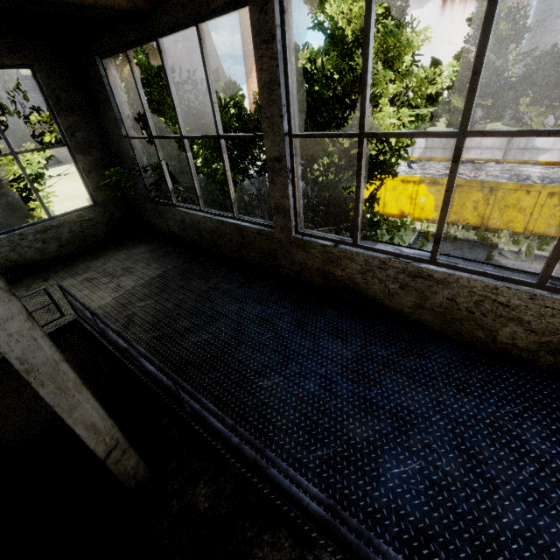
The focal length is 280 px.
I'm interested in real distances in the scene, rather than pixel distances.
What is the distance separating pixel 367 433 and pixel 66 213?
7.14m

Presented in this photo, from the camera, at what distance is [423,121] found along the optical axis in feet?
88.6

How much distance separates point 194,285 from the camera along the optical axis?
4973mm

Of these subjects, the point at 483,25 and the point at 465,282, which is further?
the point at 465,282

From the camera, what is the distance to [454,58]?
62.6 feet

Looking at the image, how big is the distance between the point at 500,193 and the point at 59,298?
696 inches

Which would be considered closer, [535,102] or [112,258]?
[112,258]

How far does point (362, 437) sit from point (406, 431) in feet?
1.32

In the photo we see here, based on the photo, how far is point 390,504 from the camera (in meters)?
2.13

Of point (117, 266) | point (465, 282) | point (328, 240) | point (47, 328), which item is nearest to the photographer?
point (465, 282)

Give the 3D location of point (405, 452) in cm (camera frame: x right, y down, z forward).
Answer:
(108, 149, 242)

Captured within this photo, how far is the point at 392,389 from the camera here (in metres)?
2.92

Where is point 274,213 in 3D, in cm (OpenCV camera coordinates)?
(-8, -99, 414)

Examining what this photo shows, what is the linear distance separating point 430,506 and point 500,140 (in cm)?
2335

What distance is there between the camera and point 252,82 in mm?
57812

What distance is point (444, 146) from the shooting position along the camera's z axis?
65.7 ft

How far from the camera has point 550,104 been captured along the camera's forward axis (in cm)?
1722

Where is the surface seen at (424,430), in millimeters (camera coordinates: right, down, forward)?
(1320, 1376, 2553)

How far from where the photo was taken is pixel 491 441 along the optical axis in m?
2.43

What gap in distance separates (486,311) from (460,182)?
1450 centimetres

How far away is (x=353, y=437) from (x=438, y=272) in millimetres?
1929

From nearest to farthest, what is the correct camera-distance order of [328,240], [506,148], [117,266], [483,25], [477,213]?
[483,25], [328,240], [117,266], [477,213], [506,148]

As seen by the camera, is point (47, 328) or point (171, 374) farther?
point (47, 328)
